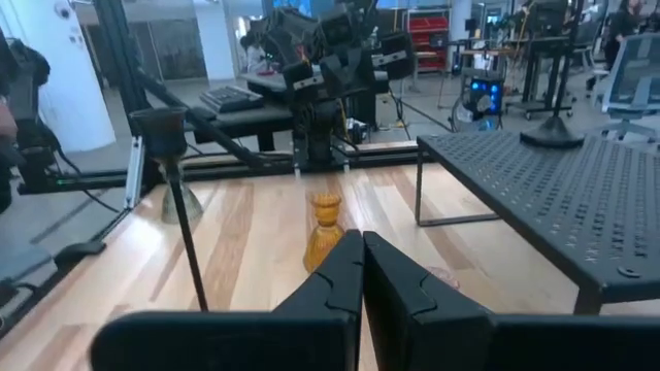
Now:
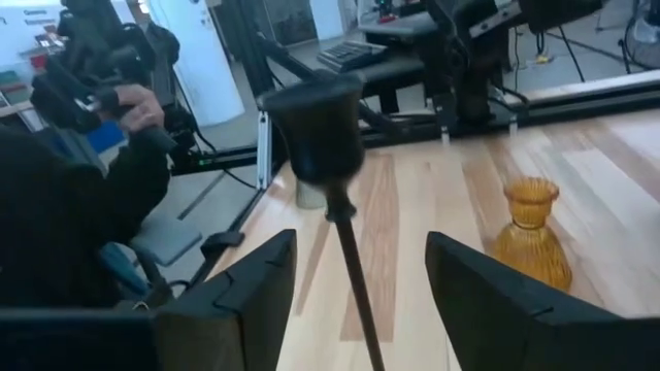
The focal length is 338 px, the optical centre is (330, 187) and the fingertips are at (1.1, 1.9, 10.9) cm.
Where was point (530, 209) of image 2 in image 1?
[325, 211]
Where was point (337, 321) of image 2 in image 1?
[186, 302]
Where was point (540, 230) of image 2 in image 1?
[334, 227]
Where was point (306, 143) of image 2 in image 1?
[158, 136]
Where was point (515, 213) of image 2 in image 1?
[318, 215]
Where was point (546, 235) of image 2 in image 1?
[338, 230]
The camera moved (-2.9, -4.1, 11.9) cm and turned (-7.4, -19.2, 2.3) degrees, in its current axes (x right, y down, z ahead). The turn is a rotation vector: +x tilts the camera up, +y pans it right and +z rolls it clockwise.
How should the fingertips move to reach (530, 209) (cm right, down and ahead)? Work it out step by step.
Match in image 1: (325, 211)
Lens distortion: small
Without the rotation = (325, 211) rotated by (7.4, 19.2, -2.3) degrees = (442, 165)
Shift in x = 442 - 530 = -88 px
Pixels from centre = 442 - 330 = 112 px
Depth = (focal length * move right - pixels from centre * move ahead) / shift = (338 * (-2.9) - 112 * 11.9) / (-88) = (-980.2 - 1332.8) / (-88) = -2313 / (-88) = 26.3 cm
Right of the camera: about 15.8 cm
Down from the camera: about 1.7 cm
Offset = (right, down, depth) - fingertips = (15.8, 1.7, 26.3) - (1.1, 1.9, 10.9) = (14.7, -0.2, 15.4) cm
Would closing now pinch that exact spot? no
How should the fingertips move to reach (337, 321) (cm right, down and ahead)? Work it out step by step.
Match in image 1: (186, 302)
Lens distortion: small
Without the rotation = (186, 302) rotated by (7.4, 19.2, -2.3) degrees = (313, 251)
Shift in y = 251 - 321 = -70 px
Pixels from centre = 251 - 187 = 64 px
Depth = (focal length * move down - pixels from centre * move ahead) / shift = (338 * (-4.1) - 64 * 11.9) / (-70) = (-1385.8 - 761.6) / (-70) = -2147.4 / (-70) = 30.7 cm
Right of the camera = (x - centre x) * depth / focal length = (337 - 330) * 30.7 / 338 = 0.6 cm
Down from the camera = (y - centre y) * depth / focal length = (321 - 187) * 30.7 / 338 = 12.2 cm
Offset = (right, down, depth) - fingertips = (0.6, 12.2, 30.7) - (1.1, 1.9, 10.9) = (-0.5, 10.3, 19.8) cm
Would closing now pinch that exact spot? no
